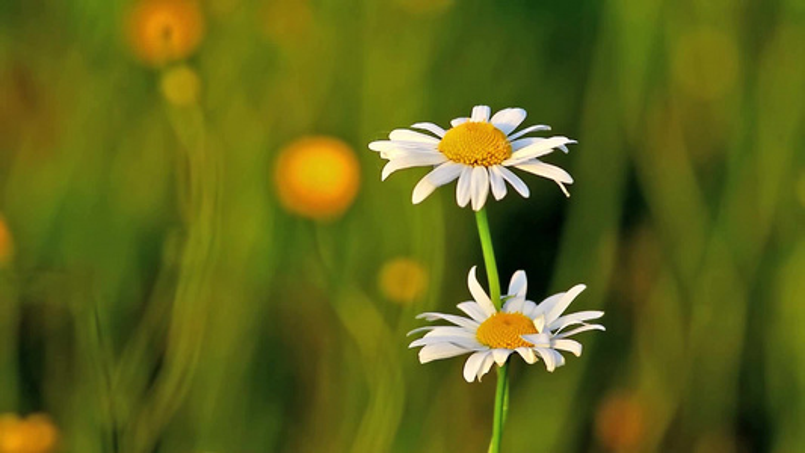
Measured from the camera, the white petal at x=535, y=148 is 35 cm away.
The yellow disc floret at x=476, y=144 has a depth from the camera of 35 cm.
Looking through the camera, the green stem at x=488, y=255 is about 33 cm away.
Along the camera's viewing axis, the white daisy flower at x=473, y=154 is 35 cm out.
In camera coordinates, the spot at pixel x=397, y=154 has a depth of 34 cm.
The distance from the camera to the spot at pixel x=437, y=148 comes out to 36 cm.
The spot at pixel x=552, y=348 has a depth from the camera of 33 cm.
